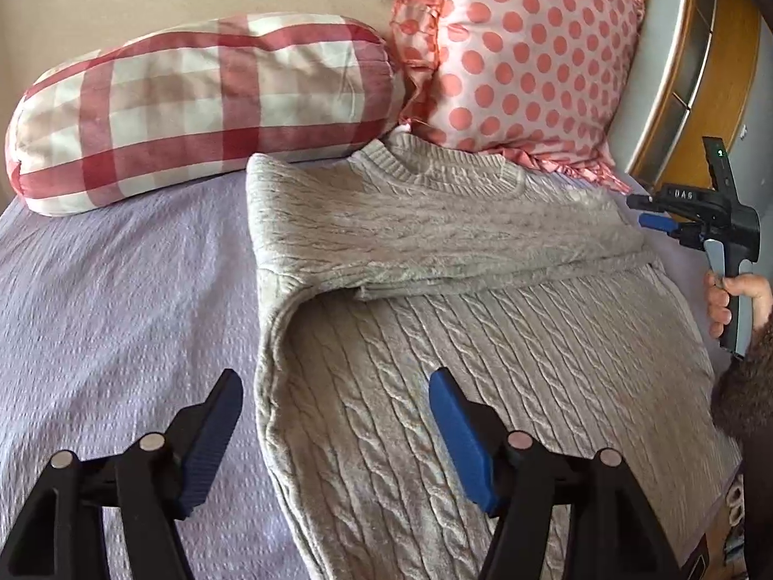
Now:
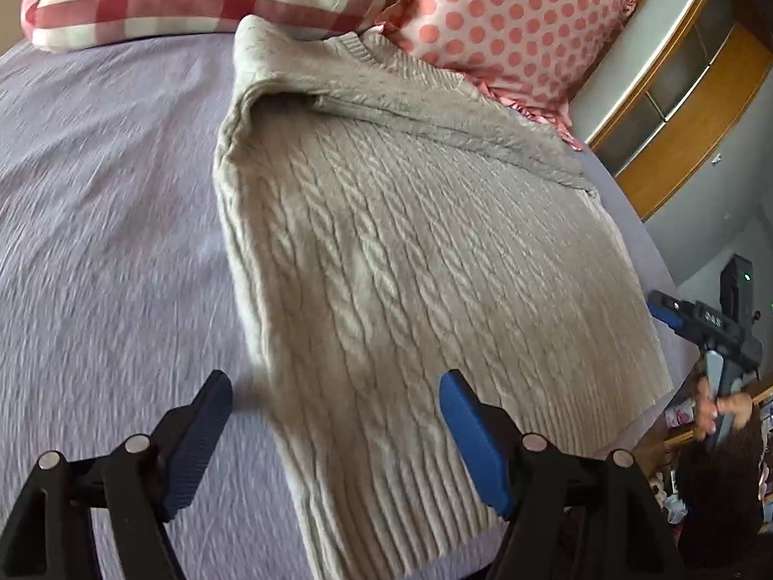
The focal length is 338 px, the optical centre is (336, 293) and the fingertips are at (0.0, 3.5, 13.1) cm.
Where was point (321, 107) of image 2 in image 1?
[365, 298]
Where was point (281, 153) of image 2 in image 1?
[329, 389]
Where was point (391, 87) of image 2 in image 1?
[437, 225]
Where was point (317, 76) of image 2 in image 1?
[353, 256]
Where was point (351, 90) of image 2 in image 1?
[396, 270]
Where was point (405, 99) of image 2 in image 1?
[458, 253]
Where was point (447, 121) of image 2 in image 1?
[507, 266]
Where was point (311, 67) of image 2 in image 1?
[342, 229]
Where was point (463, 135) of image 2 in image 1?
[526, 273]
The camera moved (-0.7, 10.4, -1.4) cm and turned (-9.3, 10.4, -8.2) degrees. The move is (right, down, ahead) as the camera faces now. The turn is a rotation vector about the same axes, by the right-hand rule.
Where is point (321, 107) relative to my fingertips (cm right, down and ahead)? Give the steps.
Match in image 1: (365, 298)
Lens distortion: too large to triangulate
Estimated depth ≈ 22.0 cm
Right of the camera ≈ -1.1 cm
Down from the camera ≈ -13.5 cm
From the fingertips = (right, down, depth) - fingertips = (-1.1, -13.5, 22.0) - (0.0, 3.5, 13.1) = (-1.1, -17.0, 8.9) cm
Between the fingers? no
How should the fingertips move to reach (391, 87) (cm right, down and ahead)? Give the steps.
Match in image 1: (437, 225)
Lens distortion: too large to triangulate
Estimated depth ≈ 26.8 cm
Right of the camera ≈ 5.1 cm
Down from the camera ≈ -19.0 cm
From the fingertips = (right, down, depth) - fingertips = (5.1, -19.0, 26.8) - (0.0, 3.5, 13.1) = (5.1, -22.5, 13.7) cm
Between the fingers? no
